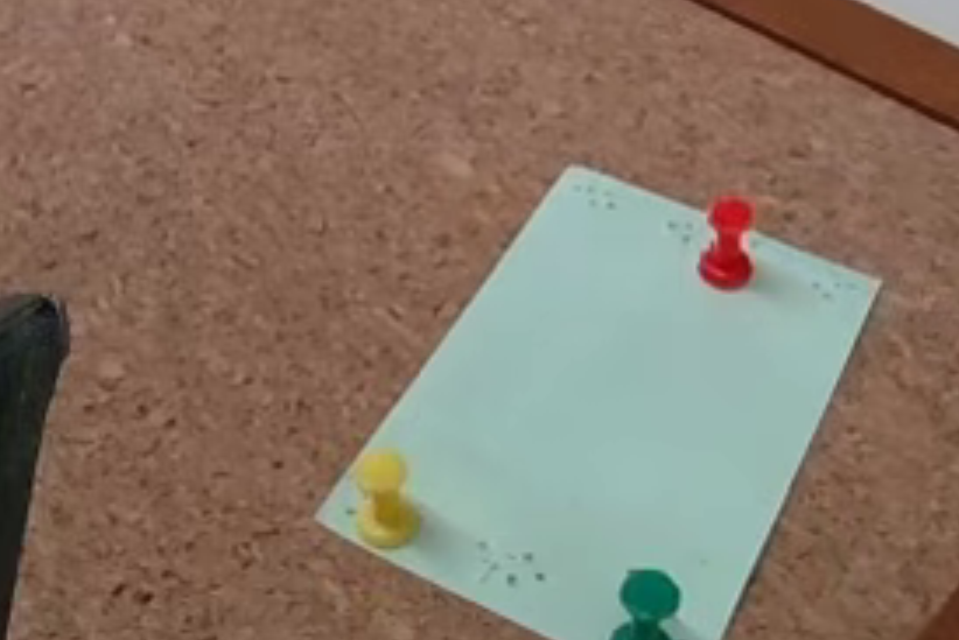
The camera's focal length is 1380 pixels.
1. Give me the width of the green note, please.
In reality, the green note is 5.0 cm wide.
